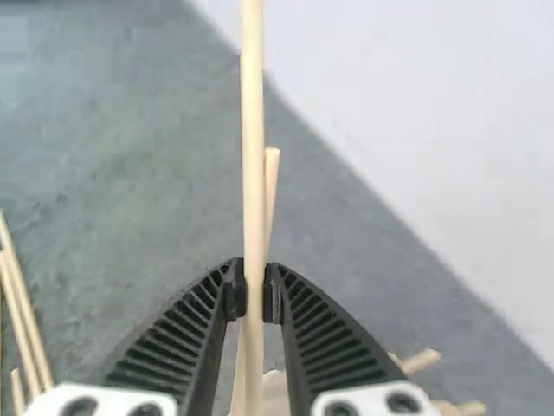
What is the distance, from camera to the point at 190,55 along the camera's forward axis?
472 mm

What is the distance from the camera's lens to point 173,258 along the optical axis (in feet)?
1.20

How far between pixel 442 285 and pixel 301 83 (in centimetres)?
29.0

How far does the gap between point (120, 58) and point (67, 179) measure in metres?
0.16

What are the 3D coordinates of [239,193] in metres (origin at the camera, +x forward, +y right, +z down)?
(0.417, -0.050, -0.016)

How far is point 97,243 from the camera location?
1.142 ft

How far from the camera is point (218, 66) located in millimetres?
479

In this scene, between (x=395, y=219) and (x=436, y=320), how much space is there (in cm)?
12.2

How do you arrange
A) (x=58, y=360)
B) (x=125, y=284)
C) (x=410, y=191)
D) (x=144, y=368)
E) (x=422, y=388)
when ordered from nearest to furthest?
(x=144, y=368) < (x=58, y=360) < (x=125, y=284) < (x=422, y=388) < (x=410, y=191)

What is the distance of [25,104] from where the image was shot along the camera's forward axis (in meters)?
0.38

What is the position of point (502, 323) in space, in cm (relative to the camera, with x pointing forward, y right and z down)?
(46.3, 25.6, 13.6)

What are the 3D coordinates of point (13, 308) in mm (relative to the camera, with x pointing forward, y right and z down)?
(305, -213, 78)

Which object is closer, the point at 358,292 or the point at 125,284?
the point at 125,284

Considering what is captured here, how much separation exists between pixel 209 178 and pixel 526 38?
306mm

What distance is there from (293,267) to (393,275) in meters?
0.12

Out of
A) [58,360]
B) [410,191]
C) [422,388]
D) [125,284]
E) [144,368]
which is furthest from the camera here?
[410,191]

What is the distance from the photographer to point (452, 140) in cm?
38.7

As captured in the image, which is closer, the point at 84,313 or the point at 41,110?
the point at 84,313

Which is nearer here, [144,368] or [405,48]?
[144,368]

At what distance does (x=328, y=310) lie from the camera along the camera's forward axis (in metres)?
0.10

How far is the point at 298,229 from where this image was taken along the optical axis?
0.42m

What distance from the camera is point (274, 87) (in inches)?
19.53

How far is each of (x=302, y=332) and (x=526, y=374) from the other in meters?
0.47
